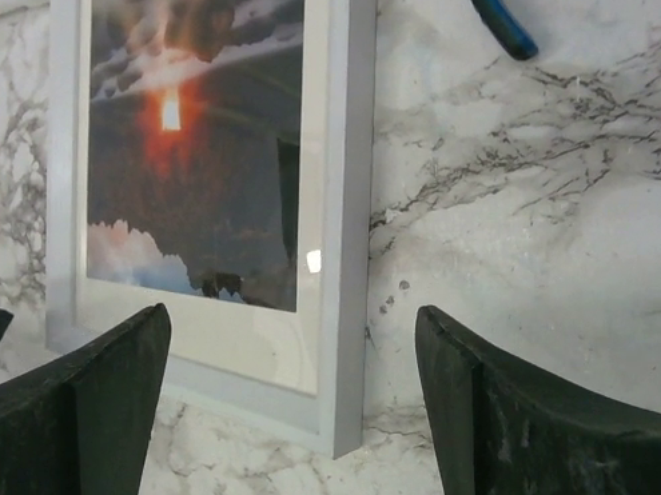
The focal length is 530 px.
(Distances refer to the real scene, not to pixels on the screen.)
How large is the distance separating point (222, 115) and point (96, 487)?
0.283m

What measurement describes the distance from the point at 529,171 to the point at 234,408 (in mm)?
218

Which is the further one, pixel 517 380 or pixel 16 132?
pixel 16 132

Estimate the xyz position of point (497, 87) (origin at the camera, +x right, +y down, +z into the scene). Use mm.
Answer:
(77, -74, 243)

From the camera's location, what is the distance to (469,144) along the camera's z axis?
251 mm

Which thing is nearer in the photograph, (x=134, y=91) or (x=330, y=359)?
(x=330, y=359)

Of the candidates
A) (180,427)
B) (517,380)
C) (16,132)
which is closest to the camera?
(517,380)

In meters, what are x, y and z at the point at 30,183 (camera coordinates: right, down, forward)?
(-0.328, -0.070, 0.555)

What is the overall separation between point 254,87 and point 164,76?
0.100 metres

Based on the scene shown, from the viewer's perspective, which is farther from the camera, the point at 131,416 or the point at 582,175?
the point at 582,175

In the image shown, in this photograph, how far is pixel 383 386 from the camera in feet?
0.924

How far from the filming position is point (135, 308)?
1.363ft

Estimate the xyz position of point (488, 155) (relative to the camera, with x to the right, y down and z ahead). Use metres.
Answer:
(0.073, -0.043, 0.246)

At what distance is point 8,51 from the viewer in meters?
0.591

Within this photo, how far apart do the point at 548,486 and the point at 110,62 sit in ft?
1.526

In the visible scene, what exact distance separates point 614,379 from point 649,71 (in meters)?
0.123

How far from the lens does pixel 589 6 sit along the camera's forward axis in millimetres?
219

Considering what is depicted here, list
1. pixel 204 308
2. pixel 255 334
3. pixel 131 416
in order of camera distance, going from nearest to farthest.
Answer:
pixel 131 416, pixel 255 334, pixel 204 308

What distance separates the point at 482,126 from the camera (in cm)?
24.7

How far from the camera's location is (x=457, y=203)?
0.255m

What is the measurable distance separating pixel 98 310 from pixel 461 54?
36.6cm

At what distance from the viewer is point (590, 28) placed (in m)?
0.218

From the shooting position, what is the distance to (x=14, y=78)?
581 millimetres
